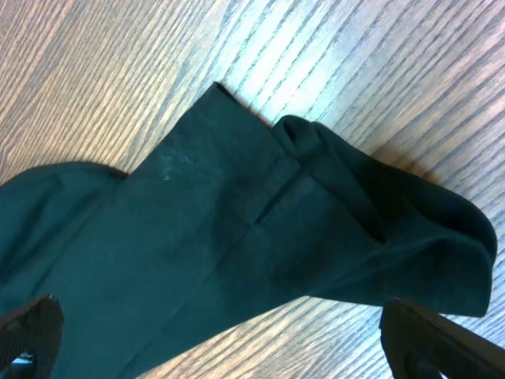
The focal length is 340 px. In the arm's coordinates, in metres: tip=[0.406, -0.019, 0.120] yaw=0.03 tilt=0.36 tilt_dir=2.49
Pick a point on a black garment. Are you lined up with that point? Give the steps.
Black garment: pixel (258, 217)
Going straight down, the gripper lands at: (278, 206)
Error right in the picture ≈ -0.012 m
Error up in the picture ≈ -0.008 m
Picture right, in the arm's axes = (cos(yaw), sin(yaw)) = (cos(0.03), sin(0.03)) = (1.000, 0.030)
Picture up, in the arm's axes = (-sin(yaw), cos(yaw)) = (-0.030, 1.000)
Move = error right * picture right + error up * picture up = -0.012 * (1.000, 0.030) + (-0.008) * (-0.030, 1.000) = (-0.012, -0.008) m
Target = tip + move = (0.406, -0.019) + (-0.012, -0.008) = (0.394, -0.027) m
Distance to move = sqrt((-0.012)^2 + (-0.008)^2) = 0.014 m
Lined up (within 0.02 m)? 0.014 < 0.02, so yes
